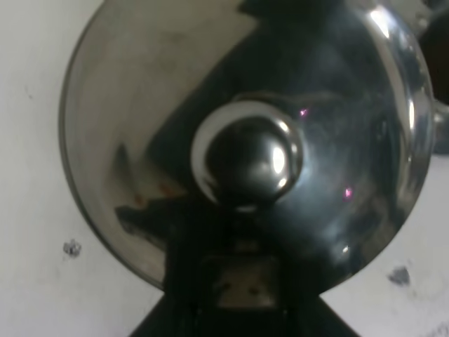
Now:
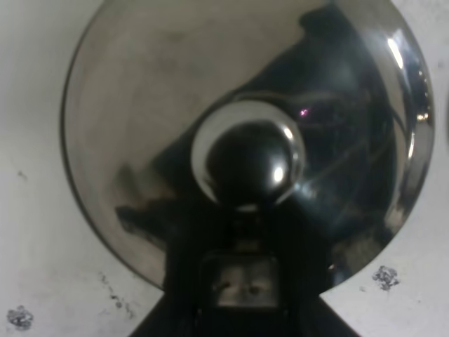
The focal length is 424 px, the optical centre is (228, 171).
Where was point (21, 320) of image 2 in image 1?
[73, 250]
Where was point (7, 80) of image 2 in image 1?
[61, 85]
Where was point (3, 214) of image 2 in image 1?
[59, 174]
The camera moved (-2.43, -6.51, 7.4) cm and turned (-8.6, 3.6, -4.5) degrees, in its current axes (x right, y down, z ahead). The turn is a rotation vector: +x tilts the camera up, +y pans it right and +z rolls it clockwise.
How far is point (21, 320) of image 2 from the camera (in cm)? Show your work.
Same point in image 1: (73, 250)
Lens distortion: small
Without the rotation = (73, 250) rotated by (8.6, -3.6, 4.5) degrees = (41, 173)
Shift in y = 173 − 320 = -147 px
Pixels from centre = 173 − 171 = 2 px
Depth = (focal length × move down − pixels from centre × move ahead) / shift = (424 × (-6.51) − 2 × 7.4) / (-147) = (-2760.24 − 14.8) / (-147) = -2775.04 / (-147) = 18.9 cm
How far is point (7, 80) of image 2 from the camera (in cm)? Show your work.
Same point in image 1: (61, 85)
Lens distortion: small
Without the rotation = (61, 85) rotated by (8.6, -3.6, 4.5) degrees = (31, -2)
Shift in y = -2 − 80 = -82 px
Pixels from centre = -2 − 171 = -173 px
Depth = (focal length × move down − pixels from centre × move ahead) / shift = (424 × (-6.51) − (-173) × 7.4) / (-82) = (-2760.24 − (-1280.2)) / (-82) = -1480.04 / (-82) = 18.0 cm
